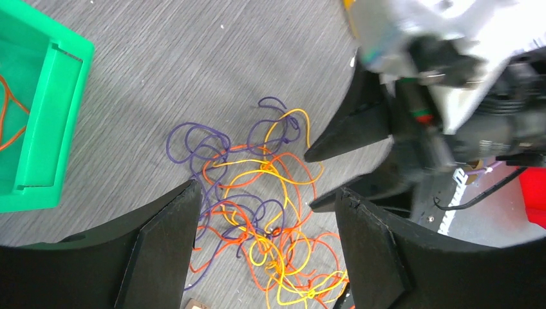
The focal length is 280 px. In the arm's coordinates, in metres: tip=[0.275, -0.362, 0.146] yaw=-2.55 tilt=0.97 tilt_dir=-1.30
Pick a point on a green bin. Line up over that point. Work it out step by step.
Green bin: at (37, 170)
Where the gripper would land: (212, 177)
Gap right in the image ≈ -0.124 m
Gap up in the image ≈ 0.010 m
Image right, in the arm's axes = (cos(yaw), sin(yaw)) = (cos(-2.55), sin(-2.55)) = (-0.830, -0.558)
Image up, in the arm's axes = (-sin(yaw), cos(yaw)) = (0.558, -0.830)
Move = gap right × image right + gap up × image up = -0.124 × (-0.830, -0.558) + 0.010 × (0.558, -0.830) = (0.108, 0.061) m
Target = tip + move = (0.275, -0.362) + (0.108, 0.061) = (0.383, -0.301) m
Length of the move = √(0.108² + 0.061²) = 0.124 m
Already lined up (within 0.02 m)? 0.124 ≥ 0.02, so no
